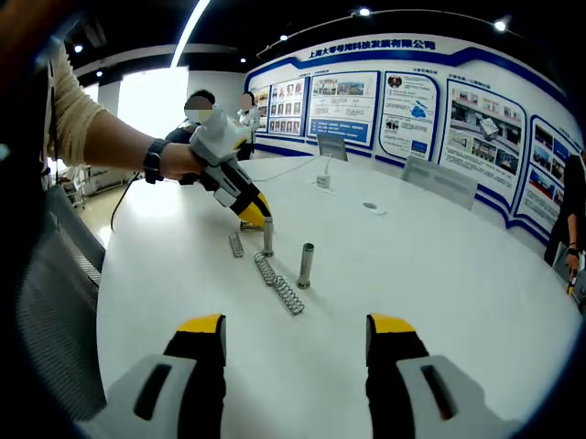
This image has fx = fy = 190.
Is point [166, 220] set back farther from the camera than point [353, 123]? True or false?
False
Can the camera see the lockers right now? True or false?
False
which one is more distant point [385, 197] or point [173, 140]
Looks like point [173, 140].
